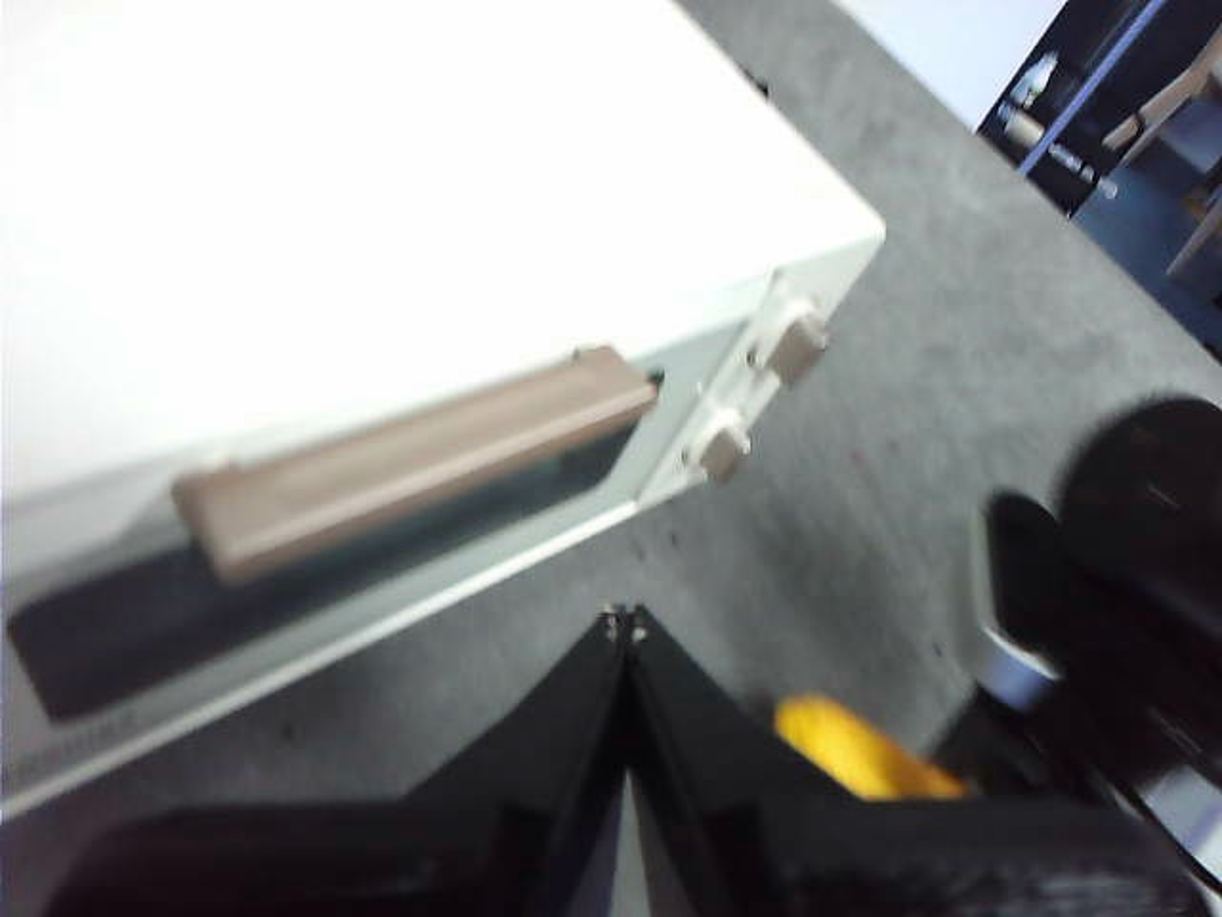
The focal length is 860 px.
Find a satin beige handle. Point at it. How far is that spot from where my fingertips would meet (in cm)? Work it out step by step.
Where the fingertips would meet: at (632, 668), depth ≈ 12.3 cm
Satin beige handle: at (413, 459), depth ≈ 22.4 cm
Ahead = object depth − fingertip depth = 22.4 − 12.3 = 10.1 cm
Right of the fingertips ≈ -5.6 cm
Down from the fingertips ≈ -3.0 cm
Straight-line distance = √(ahead² + right² + down²) = √(10.1² + (-5.6)² + (-3.0)²) = 11.9 cm
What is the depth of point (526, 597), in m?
0.420
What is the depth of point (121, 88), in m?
0.251
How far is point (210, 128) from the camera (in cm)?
25.4
